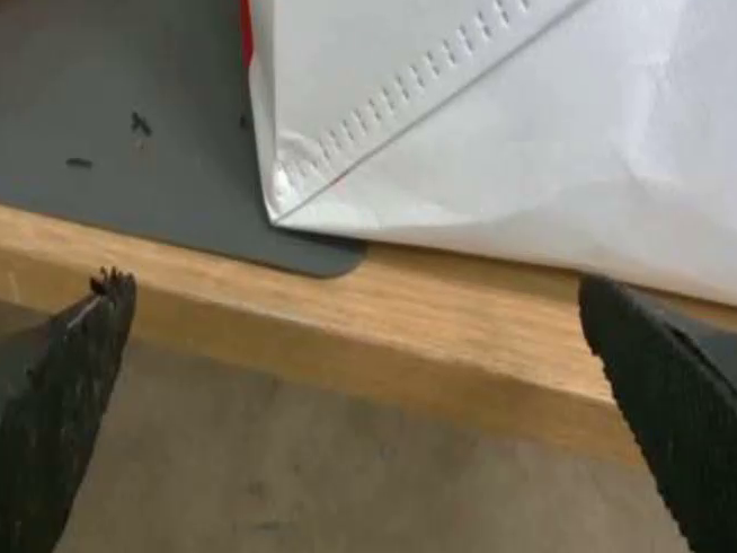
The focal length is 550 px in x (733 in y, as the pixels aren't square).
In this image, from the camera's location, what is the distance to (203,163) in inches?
8.10

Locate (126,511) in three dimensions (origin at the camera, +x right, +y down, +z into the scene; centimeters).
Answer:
(-41.2, 30.0, 89.2)

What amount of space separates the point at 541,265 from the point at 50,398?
0.495ft

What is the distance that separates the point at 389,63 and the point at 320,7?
0.074 ft

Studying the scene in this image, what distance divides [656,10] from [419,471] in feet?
3.06

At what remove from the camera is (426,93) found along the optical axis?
15.5 cm

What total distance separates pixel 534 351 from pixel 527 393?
10 millimetres

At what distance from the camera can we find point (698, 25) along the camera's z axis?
0.14 metres

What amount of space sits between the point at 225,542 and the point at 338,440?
247mm

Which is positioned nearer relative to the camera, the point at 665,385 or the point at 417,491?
the point at 665,385

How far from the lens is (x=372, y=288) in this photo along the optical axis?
0.18 metres

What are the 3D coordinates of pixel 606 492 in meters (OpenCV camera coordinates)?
(0.434, 0.298, 1.039)

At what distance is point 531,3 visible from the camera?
13.9 centimetres

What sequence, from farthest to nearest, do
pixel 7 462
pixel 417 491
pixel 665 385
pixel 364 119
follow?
pixel 417 491, pixel 364 119, pixel 665 385, pixel 7 462

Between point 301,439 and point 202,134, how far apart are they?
84.6 cm

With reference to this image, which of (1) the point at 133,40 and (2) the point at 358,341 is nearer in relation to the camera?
(2) the point at 358,341

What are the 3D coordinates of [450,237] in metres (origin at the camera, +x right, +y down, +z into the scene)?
(0.025, -0.009, 0.172)

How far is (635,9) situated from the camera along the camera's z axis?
0.445 feet

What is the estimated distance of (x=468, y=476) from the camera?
102.0 centimetres

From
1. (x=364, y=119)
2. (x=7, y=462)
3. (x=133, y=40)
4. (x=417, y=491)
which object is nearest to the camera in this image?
(x=7, y=462)

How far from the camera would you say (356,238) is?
0.19 meters

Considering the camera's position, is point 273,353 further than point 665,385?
Yes

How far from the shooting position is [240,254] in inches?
7.07
